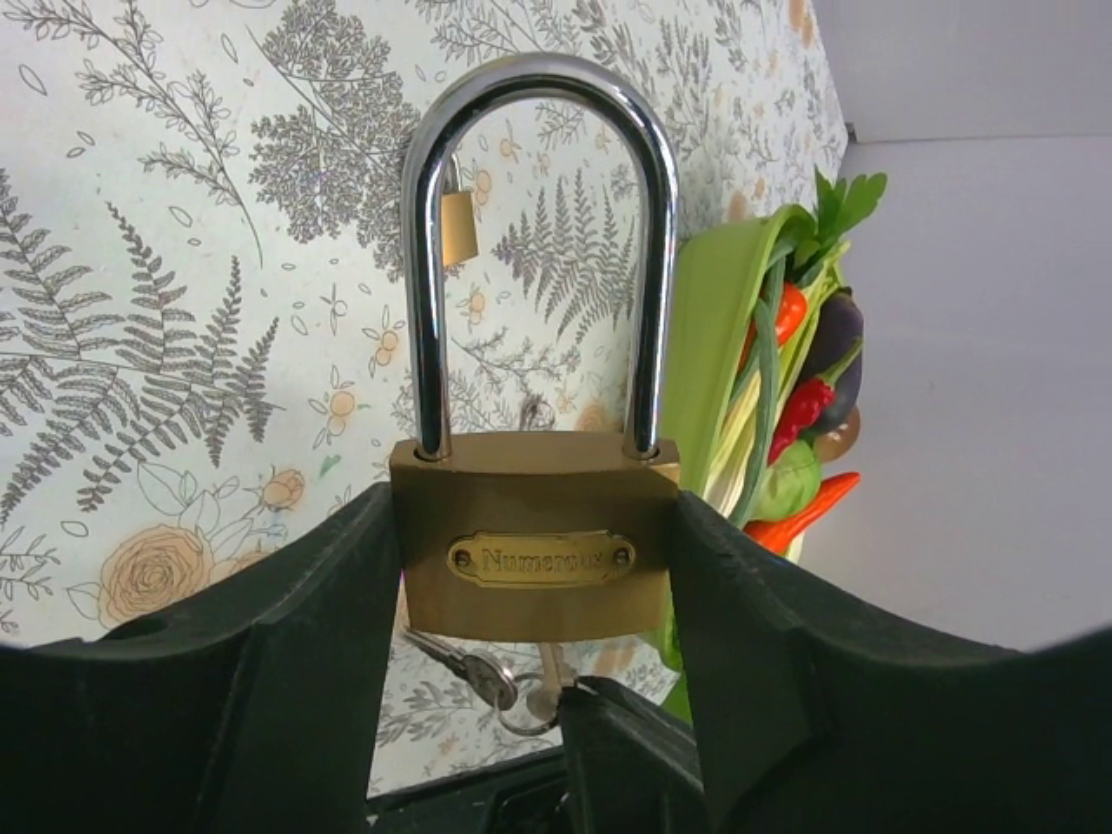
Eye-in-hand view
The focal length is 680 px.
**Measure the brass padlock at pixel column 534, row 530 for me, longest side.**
About 0.112 m, I think.

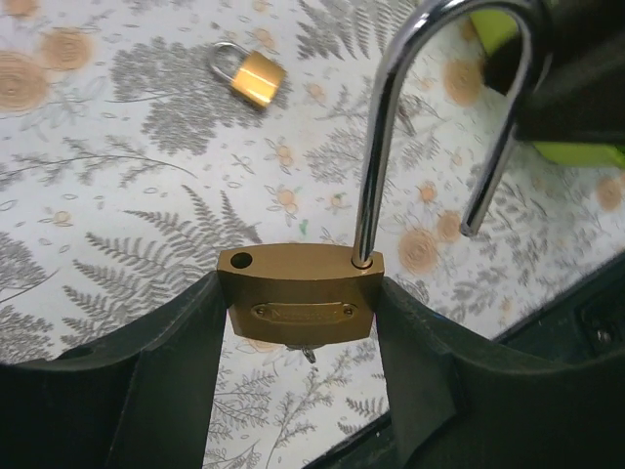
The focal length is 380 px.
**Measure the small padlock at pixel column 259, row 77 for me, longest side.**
About 0.061 m, I think.

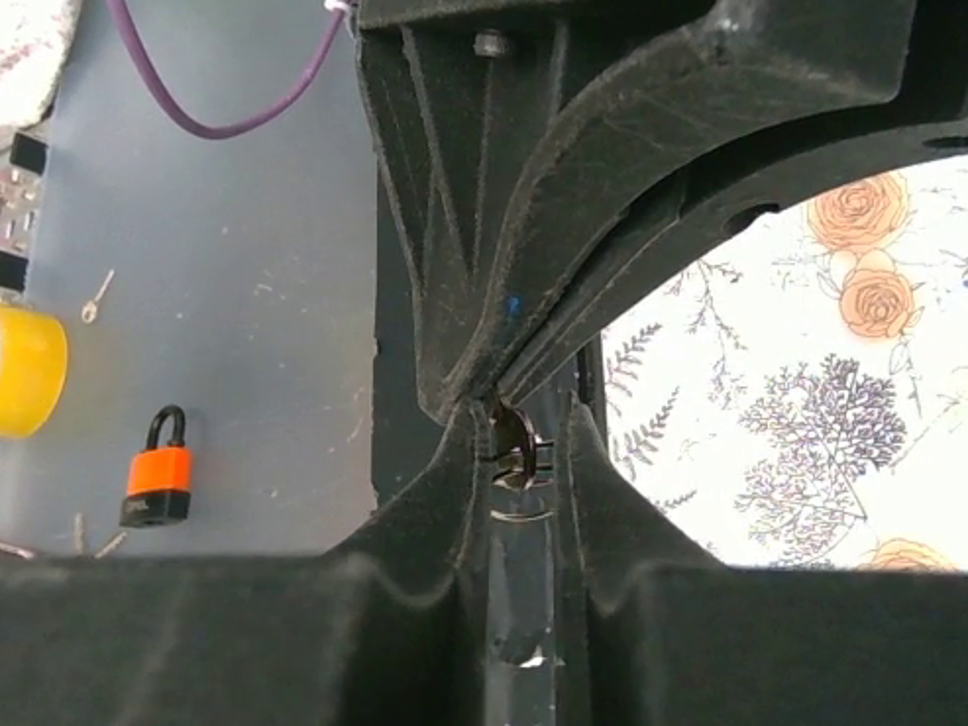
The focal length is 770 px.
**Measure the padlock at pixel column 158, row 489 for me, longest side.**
About 0.071 m, I think.

